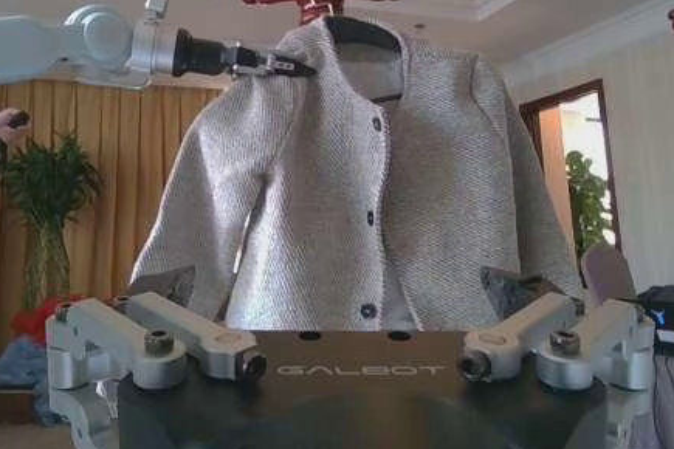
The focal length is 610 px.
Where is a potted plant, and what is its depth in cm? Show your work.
Location: (47, 181)
Edge pixels: (39, 144), (69, 275)
Size in the image = sqrt((69 - 39)**2 + (275 - 144)**2) = 134 px
Real size ~ 100.4 cm
Depth = focal length * real size / size in the image = 610 * 100.4 / 134 = 457.0 cm
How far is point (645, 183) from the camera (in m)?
4.249
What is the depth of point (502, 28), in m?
4.590
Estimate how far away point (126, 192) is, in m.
4.966
